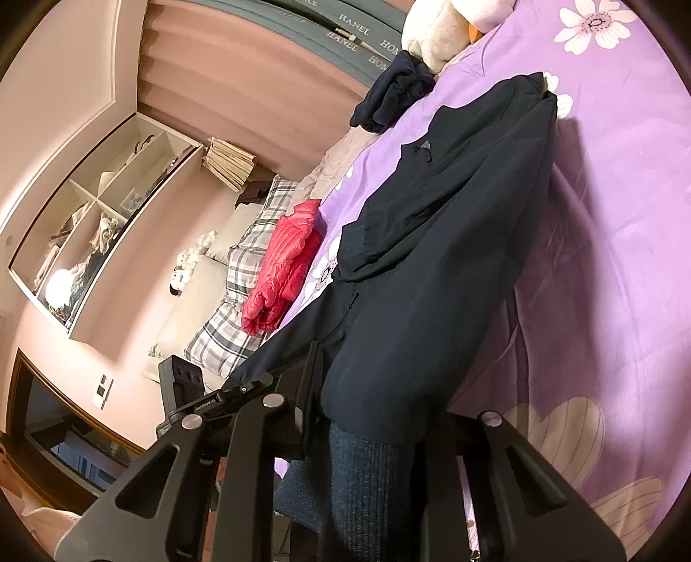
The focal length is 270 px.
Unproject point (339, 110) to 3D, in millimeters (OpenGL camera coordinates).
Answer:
(-15, 1004, -1336)

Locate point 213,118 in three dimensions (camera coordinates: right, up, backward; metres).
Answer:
(-0.936, 1.182, -1.499)

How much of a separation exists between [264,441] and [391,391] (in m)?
0.039

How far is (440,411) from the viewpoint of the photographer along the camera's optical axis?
0.074m

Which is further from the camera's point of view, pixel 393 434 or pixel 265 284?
pixel 265 284

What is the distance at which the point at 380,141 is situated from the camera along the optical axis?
28.43 inches

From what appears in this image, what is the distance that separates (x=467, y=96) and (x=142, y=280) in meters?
1.959

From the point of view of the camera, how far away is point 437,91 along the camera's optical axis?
52.5 cm

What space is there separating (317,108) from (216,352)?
1444 mm

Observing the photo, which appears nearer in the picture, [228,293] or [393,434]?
[393,434]

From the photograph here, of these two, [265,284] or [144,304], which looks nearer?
[265,284]

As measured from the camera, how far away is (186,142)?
1589 mm

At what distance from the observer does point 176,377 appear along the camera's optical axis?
28.6 centimetres

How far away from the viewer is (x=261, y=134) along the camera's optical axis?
1591mm

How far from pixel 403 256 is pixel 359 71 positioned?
1255 mm

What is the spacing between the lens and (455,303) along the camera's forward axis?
87 millimetres

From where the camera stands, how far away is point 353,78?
3.659 feet

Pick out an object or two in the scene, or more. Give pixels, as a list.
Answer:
- plaid pillow (242, 298)
